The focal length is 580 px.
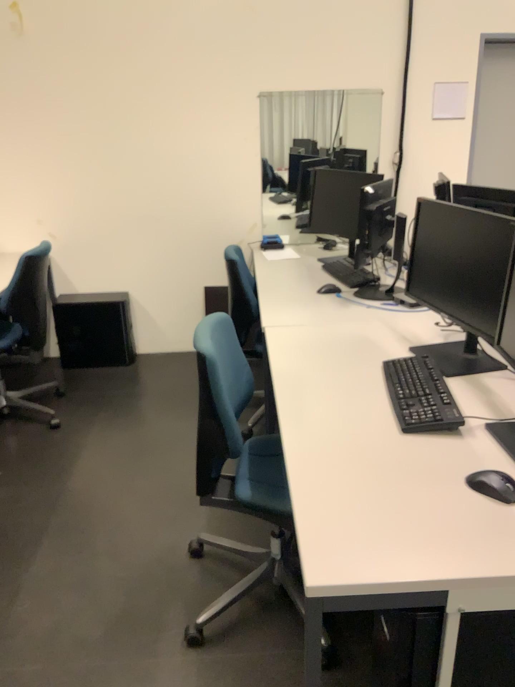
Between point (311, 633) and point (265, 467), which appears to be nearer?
point (311, 633)

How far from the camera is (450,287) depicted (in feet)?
6.11

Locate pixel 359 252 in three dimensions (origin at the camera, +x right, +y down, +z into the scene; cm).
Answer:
(58, -47, 327)

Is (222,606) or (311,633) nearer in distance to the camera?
(311,633)

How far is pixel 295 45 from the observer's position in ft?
11.3

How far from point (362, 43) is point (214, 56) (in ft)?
2.92

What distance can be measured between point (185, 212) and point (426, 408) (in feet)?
8.39

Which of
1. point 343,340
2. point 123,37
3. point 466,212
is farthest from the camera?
point 123,37

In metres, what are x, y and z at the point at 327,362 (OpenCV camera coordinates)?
(0.24, 0.09, 1.97)

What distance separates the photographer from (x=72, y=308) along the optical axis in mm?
3711

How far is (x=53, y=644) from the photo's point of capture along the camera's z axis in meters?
1.79

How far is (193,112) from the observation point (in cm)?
355

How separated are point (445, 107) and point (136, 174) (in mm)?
1982

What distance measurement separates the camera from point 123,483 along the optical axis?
2582 mm

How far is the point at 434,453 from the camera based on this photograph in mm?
1423

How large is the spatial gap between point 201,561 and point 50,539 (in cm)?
61

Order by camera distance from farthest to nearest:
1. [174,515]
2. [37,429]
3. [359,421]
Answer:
[37,429] → [174,515] → [359,421]

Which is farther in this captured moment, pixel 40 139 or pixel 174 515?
pixel 40 139

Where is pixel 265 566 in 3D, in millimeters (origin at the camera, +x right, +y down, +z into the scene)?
(32, 796, 1993)

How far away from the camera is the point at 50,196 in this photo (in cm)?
367

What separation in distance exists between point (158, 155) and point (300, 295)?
154 cm

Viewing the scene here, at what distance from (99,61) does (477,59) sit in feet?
7.75

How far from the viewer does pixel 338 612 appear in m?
1.73
